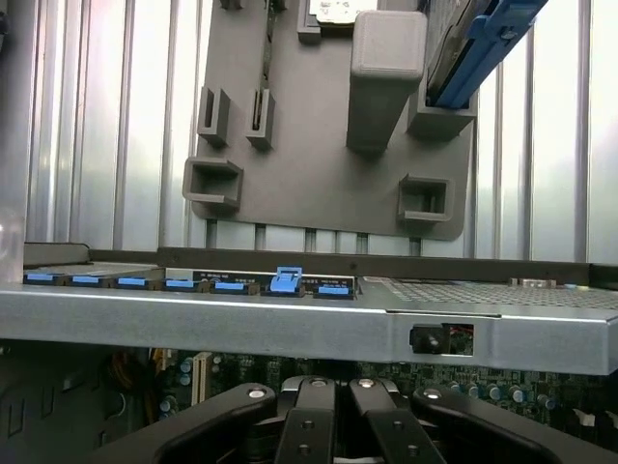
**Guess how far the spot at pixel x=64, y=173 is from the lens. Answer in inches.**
12.4 in

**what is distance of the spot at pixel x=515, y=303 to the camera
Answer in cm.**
15.3 cm

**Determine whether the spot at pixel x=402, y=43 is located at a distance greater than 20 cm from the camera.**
no

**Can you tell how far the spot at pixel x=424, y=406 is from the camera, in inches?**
3.9 in

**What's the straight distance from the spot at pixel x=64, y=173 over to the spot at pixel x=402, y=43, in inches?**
11.5 in

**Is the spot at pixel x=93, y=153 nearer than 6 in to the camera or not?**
no

